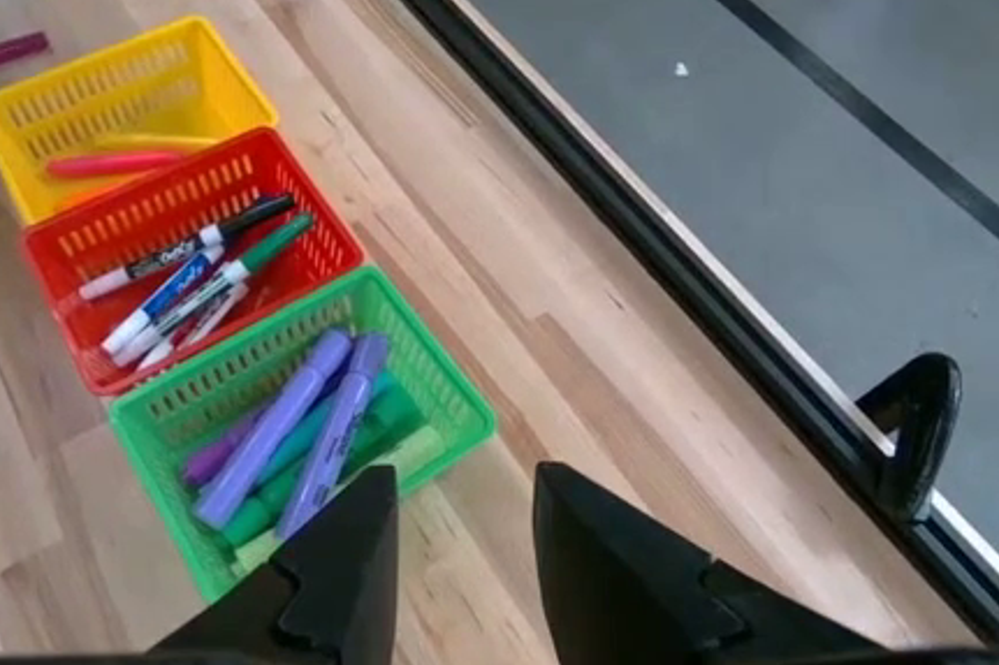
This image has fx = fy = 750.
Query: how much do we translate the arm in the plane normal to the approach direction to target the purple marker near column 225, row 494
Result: Left: 9.3 cm; down: 12.7 cm.
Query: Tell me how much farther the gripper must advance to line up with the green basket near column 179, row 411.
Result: 25.0 cm.
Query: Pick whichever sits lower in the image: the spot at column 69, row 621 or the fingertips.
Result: The spot at column 69, row 621.
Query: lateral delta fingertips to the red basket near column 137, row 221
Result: Left: 16.1 cm.
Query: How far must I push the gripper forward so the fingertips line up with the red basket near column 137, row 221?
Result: 33.2 cm.
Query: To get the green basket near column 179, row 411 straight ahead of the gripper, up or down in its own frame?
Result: Down.
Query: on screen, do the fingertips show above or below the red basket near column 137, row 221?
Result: Below.
